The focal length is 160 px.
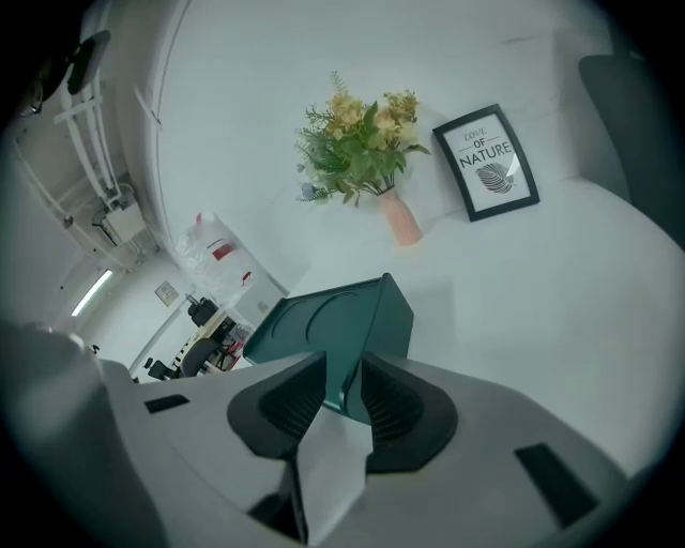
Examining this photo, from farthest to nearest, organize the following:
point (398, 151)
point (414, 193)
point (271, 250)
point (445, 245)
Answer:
1. point (271, 250)
2. point (414, 193)
3. point (445, 245)
4. point (398, 151)

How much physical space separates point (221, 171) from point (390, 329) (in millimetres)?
869

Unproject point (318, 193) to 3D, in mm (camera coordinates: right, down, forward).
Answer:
(-58, -187, 359)

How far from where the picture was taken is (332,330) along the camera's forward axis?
0.566 ft

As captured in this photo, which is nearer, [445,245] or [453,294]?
[453,294]

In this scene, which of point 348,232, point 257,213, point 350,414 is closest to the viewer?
point 350,414

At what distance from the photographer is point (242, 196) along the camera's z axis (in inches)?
23.66

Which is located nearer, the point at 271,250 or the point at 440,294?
the point at 440,294

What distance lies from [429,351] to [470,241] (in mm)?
210

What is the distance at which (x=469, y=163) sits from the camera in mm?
233

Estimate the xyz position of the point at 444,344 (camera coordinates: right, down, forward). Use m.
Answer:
(0.113, 0.080, 0.155)

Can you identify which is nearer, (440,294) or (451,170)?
(440,294)

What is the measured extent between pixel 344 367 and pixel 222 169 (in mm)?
853

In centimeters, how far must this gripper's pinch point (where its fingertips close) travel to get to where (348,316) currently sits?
7.0

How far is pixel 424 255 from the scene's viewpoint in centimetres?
29.7

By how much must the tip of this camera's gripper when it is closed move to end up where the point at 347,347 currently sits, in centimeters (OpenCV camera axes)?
(1.1, 1.7, 3.7)

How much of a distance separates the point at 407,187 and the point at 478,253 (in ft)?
0.76

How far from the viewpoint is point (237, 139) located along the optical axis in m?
0.42

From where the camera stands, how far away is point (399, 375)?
0.236ft

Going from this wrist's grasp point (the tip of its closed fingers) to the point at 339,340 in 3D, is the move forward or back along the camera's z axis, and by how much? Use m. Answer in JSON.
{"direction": "forward", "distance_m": 0.046}

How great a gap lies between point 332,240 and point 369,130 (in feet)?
1.31

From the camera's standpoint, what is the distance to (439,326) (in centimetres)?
17.4

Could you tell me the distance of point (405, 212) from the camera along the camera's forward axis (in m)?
0.32

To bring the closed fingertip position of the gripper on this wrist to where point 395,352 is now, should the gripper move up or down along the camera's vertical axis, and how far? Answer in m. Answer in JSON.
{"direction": "down", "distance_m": 0.029}

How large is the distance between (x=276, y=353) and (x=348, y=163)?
0.31 meters

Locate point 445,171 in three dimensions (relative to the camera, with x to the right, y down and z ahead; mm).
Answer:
(227, -223, 290)

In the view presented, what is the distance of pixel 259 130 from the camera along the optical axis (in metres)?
0.37
